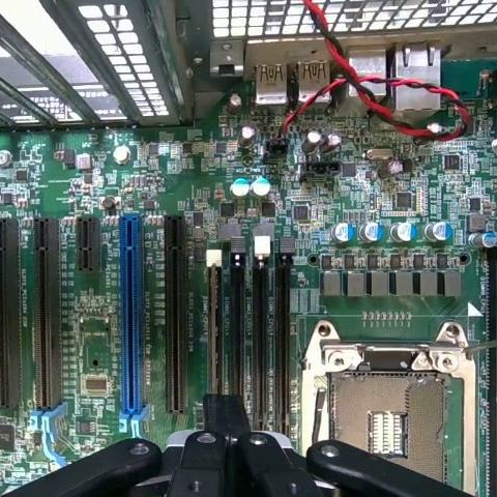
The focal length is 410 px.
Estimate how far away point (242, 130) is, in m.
0.18
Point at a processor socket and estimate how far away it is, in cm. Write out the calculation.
Pixel: (389, 414)
Edges: (330, 422), (443, 427)
Span in pixels = sqrt((443 - 330)^2 + (427 - 422)^2) = 113 px
Actual span: about 5.0 cm
Depth = focal length * actual span / span in pixels = 410 * 5.0 / 113 = 18.1 cm
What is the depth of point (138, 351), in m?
0.18
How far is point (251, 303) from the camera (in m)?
0.19
